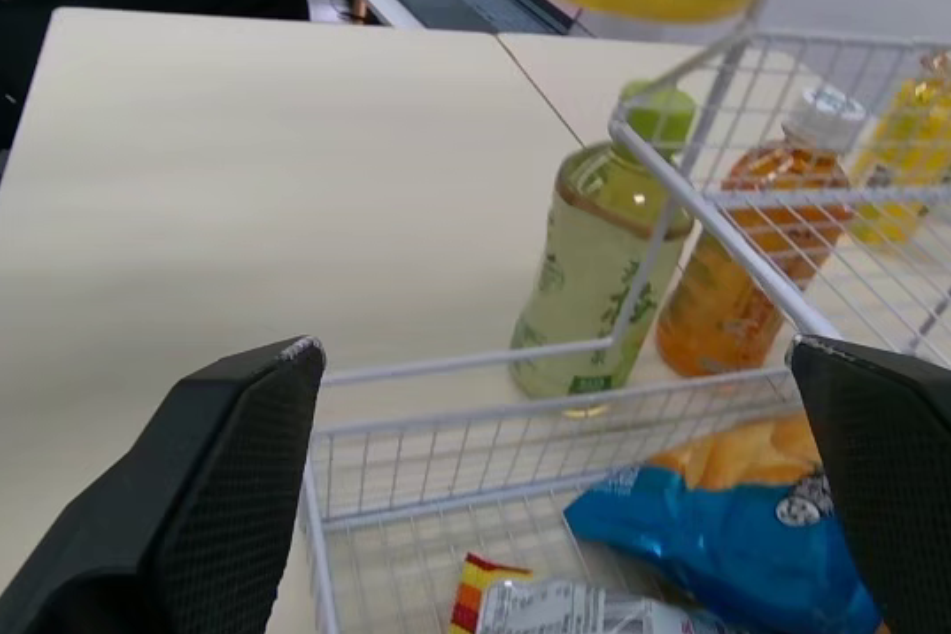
(1) Exceeds 1 centimetre in width: the white cap at (826, 117)?
[A] No [B] Yes
Solution: B
